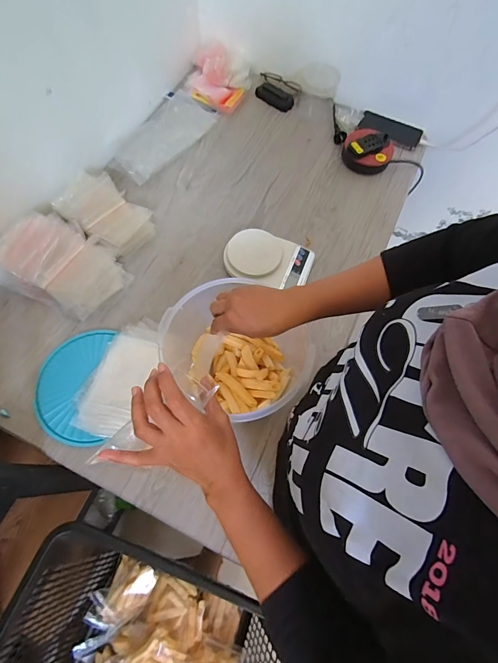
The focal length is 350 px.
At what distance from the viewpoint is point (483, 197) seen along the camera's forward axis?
3.582ft

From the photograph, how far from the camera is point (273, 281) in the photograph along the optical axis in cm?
72.5

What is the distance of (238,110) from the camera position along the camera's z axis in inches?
36.55

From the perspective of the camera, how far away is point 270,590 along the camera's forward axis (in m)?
0.348

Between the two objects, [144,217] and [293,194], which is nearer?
[144,217]

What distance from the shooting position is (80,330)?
0.681m

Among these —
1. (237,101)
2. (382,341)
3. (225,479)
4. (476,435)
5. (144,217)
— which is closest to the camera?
(476,435)

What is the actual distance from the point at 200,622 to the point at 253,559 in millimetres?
494

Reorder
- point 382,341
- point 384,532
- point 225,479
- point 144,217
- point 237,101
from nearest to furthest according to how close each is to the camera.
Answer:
point 384,532 < point 382,341 < point 225,479 < point 144,217 < point 237,101

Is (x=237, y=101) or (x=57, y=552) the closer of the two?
(x=57, y=552)

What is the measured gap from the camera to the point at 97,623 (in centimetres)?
71.7

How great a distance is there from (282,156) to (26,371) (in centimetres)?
76.9

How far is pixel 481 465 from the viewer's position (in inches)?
6.94

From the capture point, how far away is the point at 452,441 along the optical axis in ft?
0.639

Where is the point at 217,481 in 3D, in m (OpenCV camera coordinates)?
(-0.035, 0.165, 0.380)

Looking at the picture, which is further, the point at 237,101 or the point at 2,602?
the point at 237,101

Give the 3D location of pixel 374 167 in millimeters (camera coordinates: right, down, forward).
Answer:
(313, -410, 866)

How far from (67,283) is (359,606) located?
0.635m

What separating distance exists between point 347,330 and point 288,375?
0.182m

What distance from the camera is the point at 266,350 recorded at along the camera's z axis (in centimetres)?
62.0

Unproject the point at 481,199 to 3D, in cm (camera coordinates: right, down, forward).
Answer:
(73.7, -41.8, 109.8)

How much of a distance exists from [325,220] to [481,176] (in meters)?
0.603

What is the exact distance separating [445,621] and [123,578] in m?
0.741
